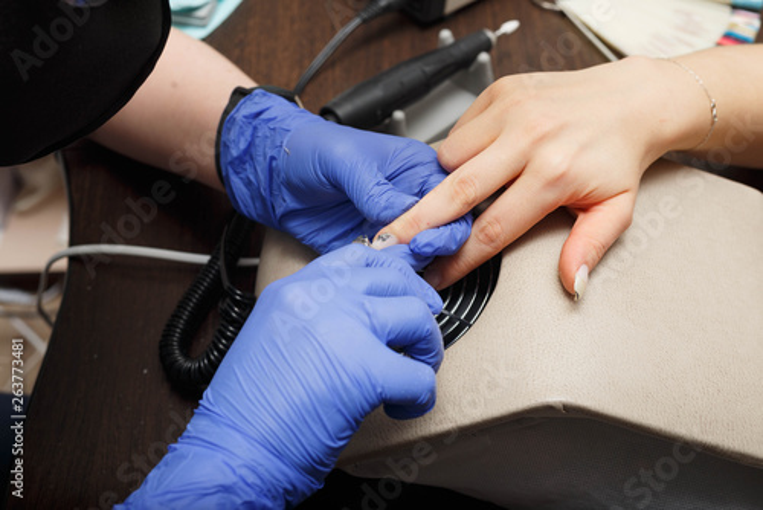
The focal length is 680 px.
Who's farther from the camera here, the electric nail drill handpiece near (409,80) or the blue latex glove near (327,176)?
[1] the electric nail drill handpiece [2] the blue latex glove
1
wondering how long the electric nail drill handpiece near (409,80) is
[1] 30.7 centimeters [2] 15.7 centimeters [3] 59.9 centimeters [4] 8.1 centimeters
2
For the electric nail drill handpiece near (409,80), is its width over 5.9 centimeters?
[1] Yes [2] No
2
